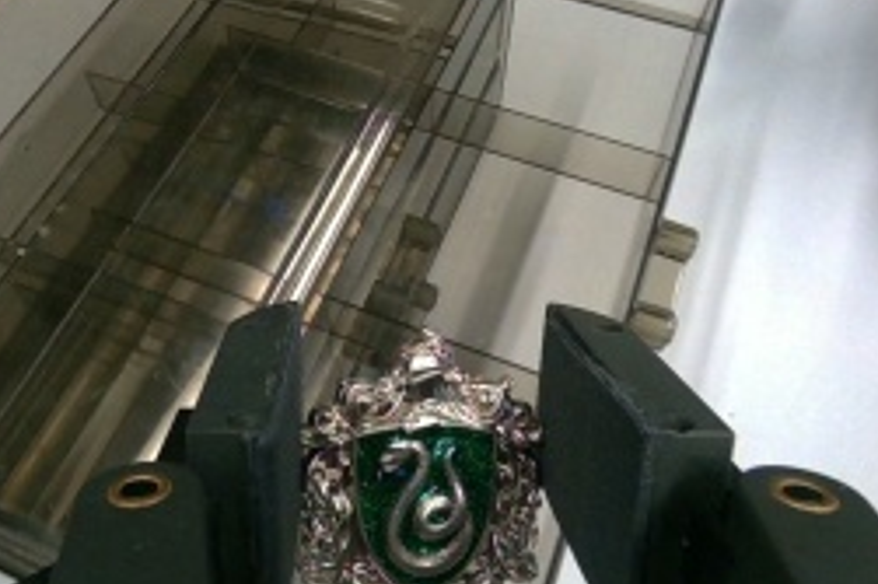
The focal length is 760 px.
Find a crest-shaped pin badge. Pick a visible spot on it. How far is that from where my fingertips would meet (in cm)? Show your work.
Where the fingertips would meet: at (421, 369), depth ≈ 11.4 cm
Crest-shaped pin badge: at (425, 438), depth ≈ 8.6 cm
Forward = object depth − fingertip depth = 8.6 − 11.4 = -2.8 cm
Right of the fingertips ≈ -0.2 cm
Down from the fingertips ≈ 0.6 cm
Total distance = √(forward² + right² + down²) = √((-2.8)² + (-0.2)² + 0.6²) = 2.9 cm
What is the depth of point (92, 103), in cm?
26.1
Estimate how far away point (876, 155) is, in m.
0.303
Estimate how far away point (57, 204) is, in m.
0.246
